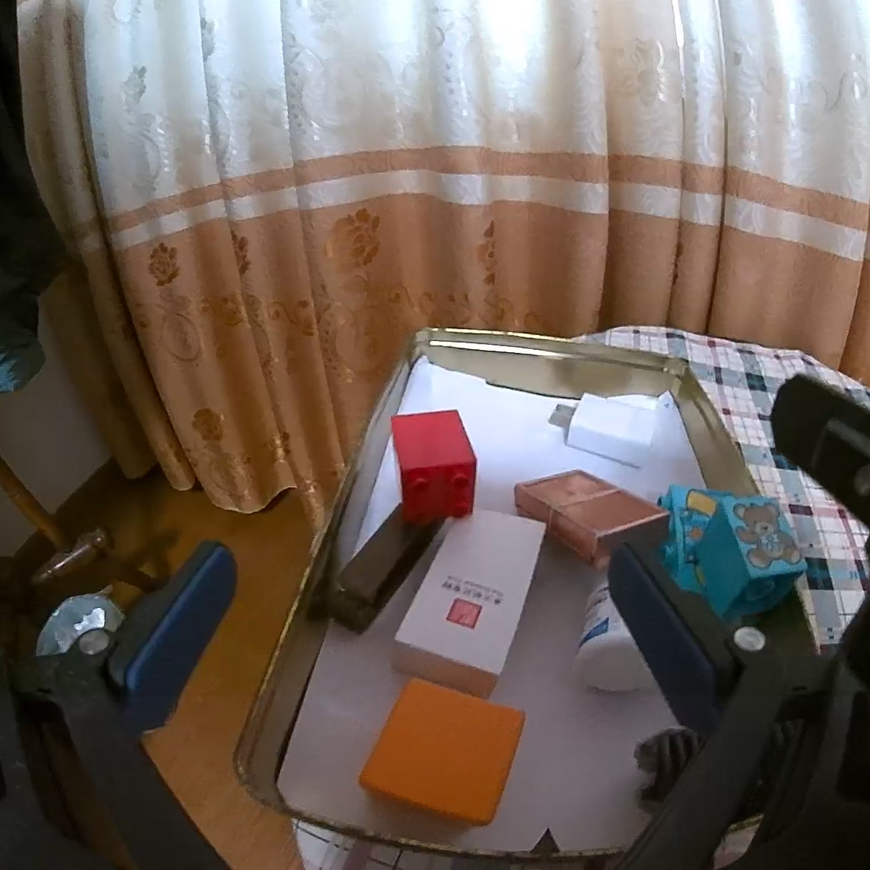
If a grayscale depth render shows close things white and distant things black, which would be blacker, the red toy brick @ column 435, row 456 or the orange block @ column 443, row 751?
a) the orange block
b) the red toy brick
=> b) the red toy brick
Would the lens need a longer focus distance for the orange block @ column 443, row 751 than for the red toy brick @ column 435, row 456?
a) no
b) yes
=> a) no
